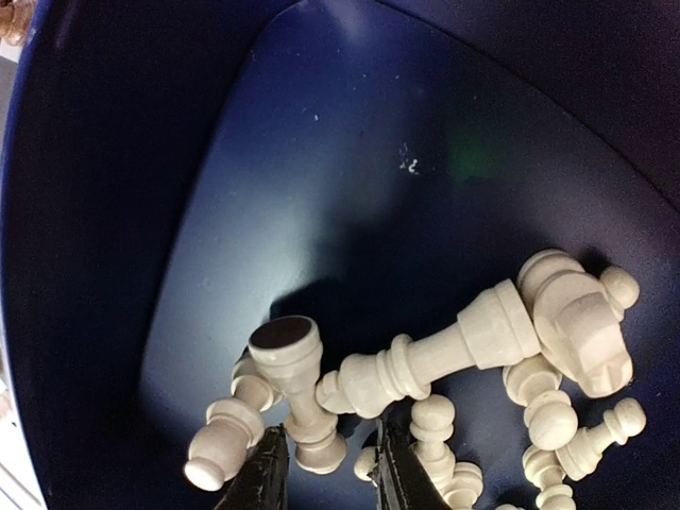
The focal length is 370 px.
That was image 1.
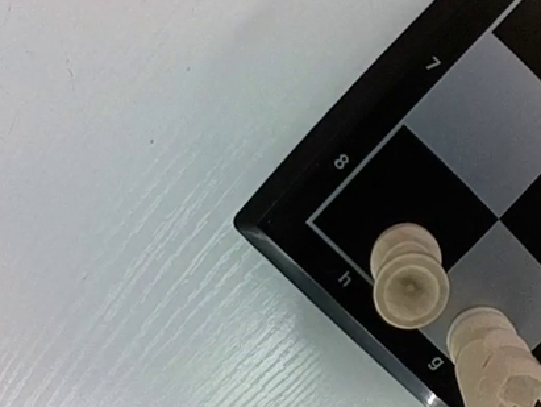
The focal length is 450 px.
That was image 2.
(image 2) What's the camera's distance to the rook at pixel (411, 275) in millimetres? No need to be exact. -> ~73mm
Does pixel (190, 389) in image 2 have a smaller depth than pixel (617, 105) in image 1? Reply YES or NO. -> NO
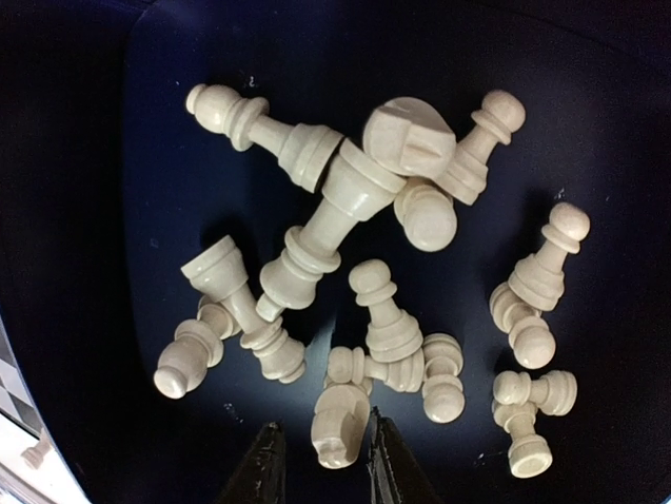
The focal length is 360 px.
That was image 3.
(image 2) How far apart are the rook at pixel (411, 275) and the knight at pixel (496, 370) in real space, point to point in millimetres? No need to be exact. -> ~24mm
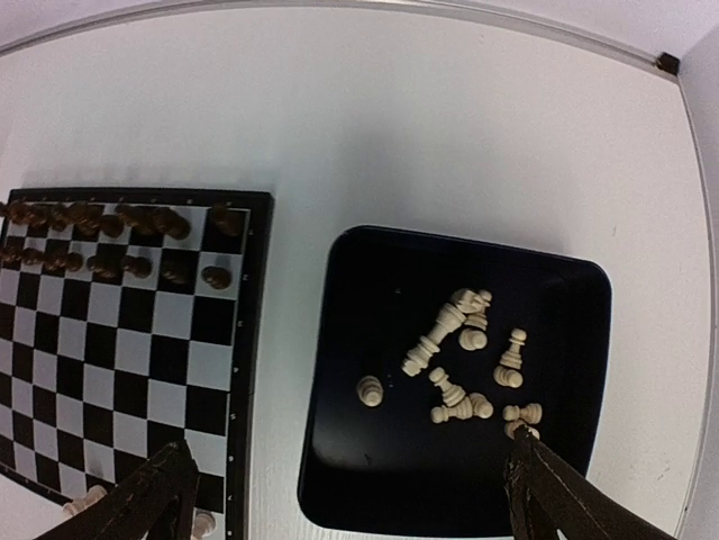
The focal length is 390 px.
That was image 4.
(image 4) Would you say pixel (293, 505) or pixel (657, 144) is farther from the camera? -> pixel (657, 144)
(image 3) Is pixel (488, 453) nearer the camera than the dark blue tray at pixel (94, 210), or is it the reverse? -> the dark blue tray at pixel (94, 210)
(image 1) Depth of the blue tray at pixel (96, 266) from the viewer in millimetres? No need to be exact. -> ~63mm
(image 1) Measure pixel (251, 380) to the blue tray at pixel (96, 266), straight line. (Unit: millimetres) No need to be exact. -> ~46mm
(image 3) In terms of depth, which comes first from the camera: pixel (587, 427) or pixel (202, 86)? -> pixel (202, 86)
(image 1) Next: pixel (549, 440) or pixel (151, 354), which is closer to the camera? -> pixel (549, 440)
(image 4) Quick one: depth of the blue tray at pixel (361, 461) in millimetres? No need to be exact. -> ~252mm
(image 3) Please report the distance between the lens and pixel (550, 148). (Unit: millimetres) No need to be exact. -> ~84mm
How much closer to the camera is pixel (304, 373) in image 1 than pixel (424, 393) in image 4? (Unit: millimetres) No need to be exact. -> 177mm
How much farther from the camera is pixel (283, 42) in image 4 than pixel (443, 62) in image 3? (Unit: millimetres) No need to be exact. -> 222mm
